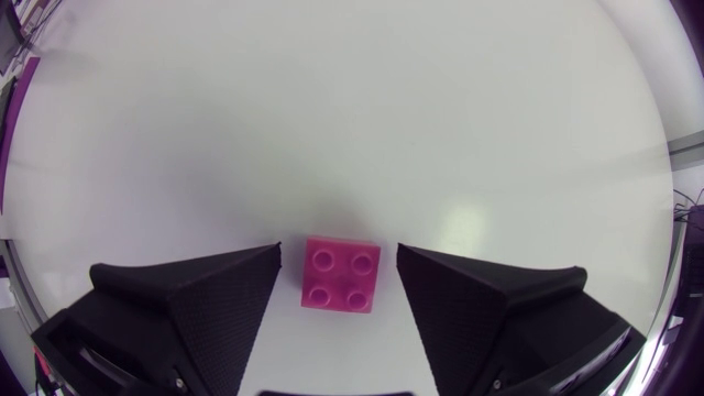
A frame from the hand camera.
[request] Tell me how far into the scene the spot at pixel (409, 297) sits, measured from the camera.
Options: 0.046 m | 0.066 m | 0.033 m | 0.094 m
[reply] 0.094 m
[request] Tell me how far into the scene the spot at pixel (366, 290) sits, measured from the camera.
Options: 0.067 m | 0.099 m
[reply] 0.099 m
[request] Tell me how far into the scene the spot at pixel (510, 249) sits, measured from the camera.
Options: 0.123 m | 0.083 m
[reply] 0.123 m
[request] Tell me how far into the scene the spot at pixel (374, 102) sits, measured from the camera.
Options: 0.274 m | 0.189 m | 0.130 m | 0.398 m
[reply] 0.130 m
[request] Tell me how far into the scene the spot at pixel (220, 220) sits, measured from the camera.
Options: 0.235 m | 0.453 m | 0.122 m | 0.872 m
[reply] 0.122 m
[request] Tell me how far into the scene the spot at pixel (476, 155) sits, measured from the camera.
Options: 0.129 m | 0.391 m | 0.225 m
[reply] 0.129 m
